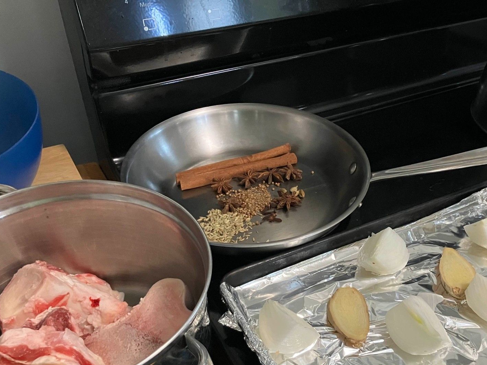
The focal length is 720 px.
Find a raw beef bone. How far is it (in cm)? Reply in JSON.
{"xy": [57, 292], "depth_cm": 57.1}
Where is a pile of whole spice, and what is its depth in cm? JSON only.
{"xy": [249, 191], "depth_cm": 78.4}
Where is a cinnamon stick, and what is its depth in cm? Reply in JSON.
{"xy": [233, 171], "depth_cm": 80.0}
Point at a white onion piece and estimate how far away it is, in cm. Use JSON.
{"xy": [416, 327], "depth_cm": 62.9}
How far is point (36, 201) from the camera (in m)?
0.58
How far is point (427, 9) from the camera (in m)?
0.86
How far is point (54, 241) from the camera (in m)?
0.61
